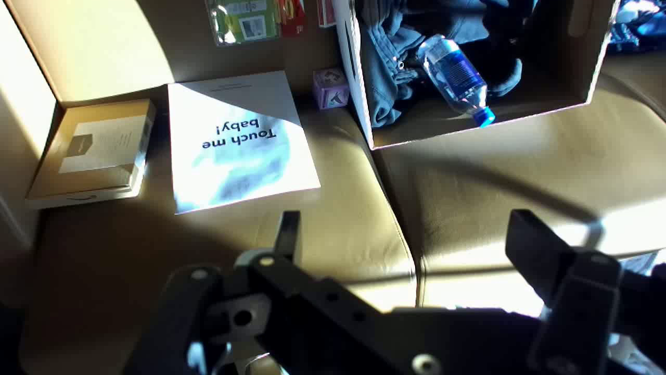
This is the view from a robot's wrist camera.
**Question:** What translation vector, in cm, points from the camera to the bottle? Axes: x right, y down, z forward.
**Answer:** (20.5, -18.6, 64.7)

